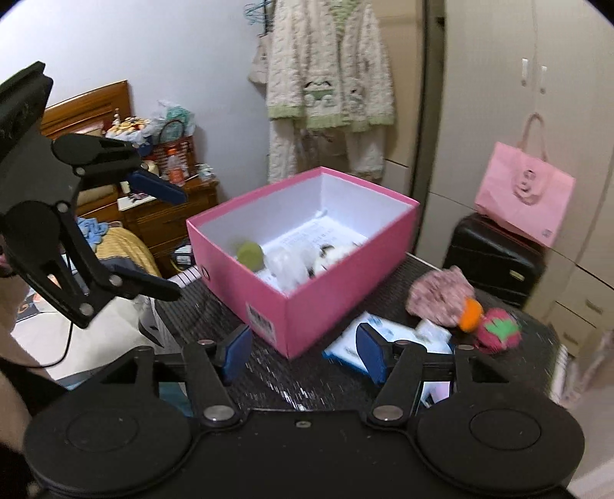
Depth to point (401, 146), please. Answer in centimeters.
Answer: Approximately 122.4 cm.
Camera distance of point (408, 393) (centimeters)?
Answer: I'd say 6.4 cm.
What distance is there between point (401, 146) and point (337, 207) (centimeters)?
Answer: Looks like 91.3 cm.
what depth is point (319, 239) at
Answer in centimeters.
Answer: Roughly 52.1 cm from the viewpoint.
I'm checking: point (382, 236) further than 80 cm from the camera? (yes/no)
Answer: No
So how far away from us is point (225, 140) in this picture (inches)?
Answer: Approximately 58.5 in.
